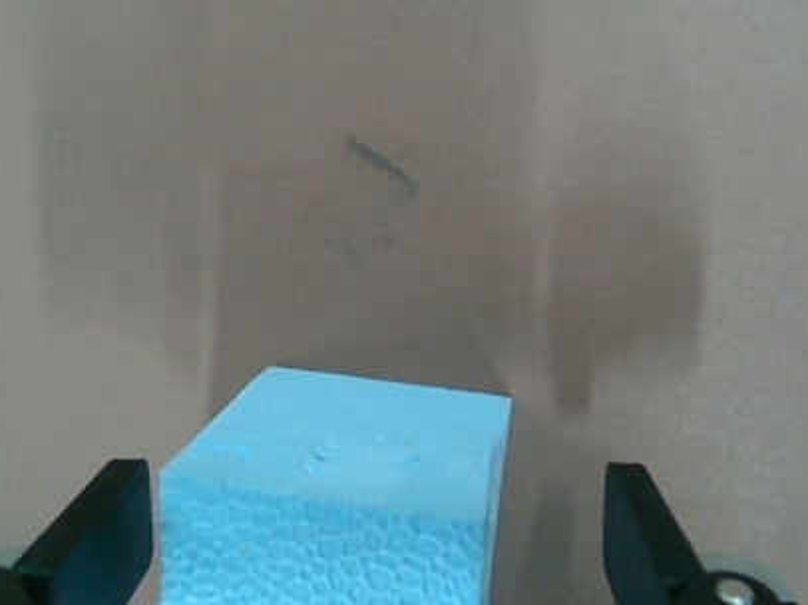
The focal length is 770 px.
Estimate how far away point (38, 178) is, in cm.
19.3
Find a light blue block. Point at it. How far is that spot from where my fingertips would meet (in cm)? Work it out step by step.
Where the fingertips would meet: pixel (377, 507), depth ≈ 16.4 cm
Light blue block: pixel (329, 510), depth ≈ 12.7 cm
Forward = object depth − fingertip depth = 12.7 − 16.4 = -3.7 cm
Right of the fingertips ≈ -0.6 cm
Down from the fingertips ≈ -1.4 cm
Total distance = √(forward² + right² + down²) = √((-3.7)² + (-0.6)² + (-1.4)²) = 4.0 cm
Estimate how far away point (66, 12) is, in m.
0.187
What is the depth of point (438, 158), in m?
0.178
